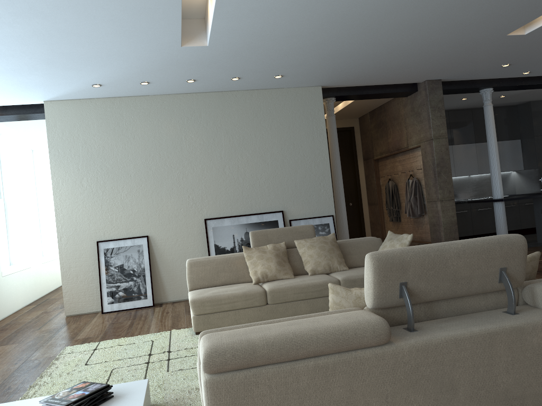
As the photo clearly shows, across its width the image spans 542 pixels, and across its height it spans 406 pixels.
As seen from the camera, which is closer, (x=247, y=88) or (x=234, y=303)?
(x=234, y=303)

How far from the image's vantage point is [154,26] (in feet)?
14.4

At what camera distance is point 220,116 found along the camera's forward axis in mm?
6952

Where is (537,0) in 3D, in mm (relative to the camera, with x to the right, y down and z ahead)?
(2698, -2050, 4752)

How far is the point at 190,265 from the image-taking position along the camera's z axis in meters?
5.25

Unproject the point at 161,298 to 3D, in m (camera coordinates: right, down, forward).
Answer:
(-1.57, 1.37, 6.70)

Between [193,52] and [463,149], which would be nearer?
[193,52]

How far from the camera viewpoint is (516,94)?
9.71m

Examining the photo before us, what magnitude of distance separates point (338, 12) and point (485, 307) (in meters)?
3.28

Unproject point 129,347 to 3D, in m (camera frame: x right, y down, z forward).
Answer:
(-1.34, 1.37, 4.45)

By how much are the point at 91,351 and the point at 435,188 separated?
5691 mm

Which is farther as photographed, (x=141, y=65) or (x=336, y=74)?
(x=336, y=74)

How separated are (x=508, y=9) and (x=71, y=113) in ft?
18.3

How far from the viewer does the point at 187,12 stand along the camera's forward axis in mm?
4855

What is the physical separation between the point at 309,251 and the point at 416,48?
2.91 meters

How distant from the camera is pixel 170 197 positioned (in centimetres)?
677

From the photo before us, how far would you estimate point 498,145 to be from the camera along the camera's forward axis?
10861 millimetres

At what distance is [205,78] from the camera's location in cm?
623

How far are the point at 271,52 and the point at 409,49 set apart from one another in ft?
5.88

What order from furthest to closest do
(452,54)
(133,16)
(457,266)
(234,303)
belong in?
(452,54) > (234,303) > (133,16) > (457,266)

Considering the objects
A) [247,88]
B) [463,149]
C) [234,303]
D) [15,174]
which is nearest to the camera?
[234,303]

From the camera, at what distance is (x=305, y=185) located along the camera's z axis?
23.5 ft

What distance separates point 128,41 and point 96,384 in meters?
3.33
